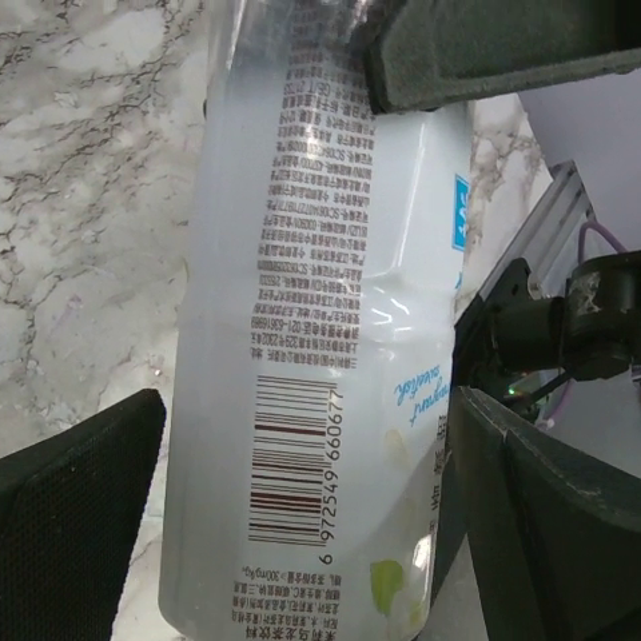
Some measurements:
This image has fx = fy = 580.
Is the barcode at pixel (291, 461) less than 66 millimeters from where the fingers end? Yes
